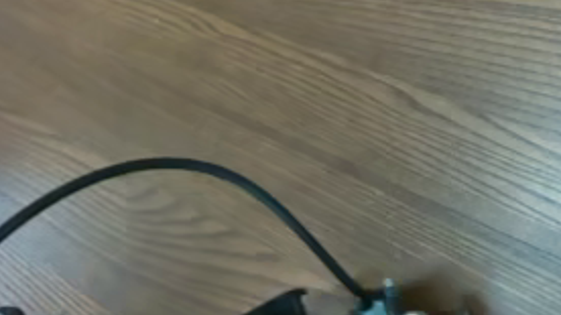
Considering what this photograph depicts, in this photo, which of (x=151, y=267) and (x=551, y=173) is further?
(x=151, y=267)

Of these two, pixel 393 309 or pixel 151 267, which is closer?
pixel 393 309

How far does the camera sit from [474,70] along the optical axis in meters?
0.46

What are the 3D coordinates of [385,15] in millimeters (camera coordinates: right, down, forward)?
(82, -111, 504)

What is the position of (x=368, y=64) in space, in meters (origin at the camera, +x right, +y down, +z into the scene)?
(0.070, -0.073, 0.509)

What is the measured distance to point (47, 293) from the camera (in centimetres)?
67.8

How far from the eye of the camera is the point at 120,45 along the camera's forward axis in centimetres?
65.0

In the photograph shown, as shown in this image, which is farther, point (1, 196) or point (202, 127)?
point (1, 196)

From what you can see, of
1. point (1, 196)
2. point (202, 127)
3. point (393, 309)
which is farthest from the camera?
point (1, 196)

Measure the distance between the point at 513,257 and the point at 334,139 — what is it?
0.16m

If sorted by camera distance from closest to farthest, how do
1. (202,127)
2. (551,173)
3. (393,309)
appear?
(393,309) → (551,173) → (202,127)

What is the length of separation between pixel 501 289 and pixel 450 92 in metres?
0.14

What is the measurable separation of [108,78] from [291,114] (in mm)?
208

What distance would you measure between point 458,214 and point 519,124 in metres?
0.08

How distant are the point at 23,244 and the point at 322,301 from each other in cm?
33.7

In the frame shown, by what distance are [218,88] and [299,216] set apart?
13.7 cm

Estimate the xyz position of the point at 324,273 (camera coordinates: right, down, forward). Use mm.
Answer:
(36, 89, 521)

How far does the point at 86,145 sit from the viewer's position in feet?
2.18

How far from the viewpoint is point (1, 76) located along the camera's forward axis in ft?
2.42

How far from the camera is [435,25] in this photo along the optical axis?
481 mm

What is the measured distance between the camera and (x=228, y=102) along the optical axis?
0.58 meters

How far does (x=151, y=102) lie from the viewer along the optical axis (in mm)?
624

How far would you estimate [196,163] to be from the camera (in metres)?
0.59
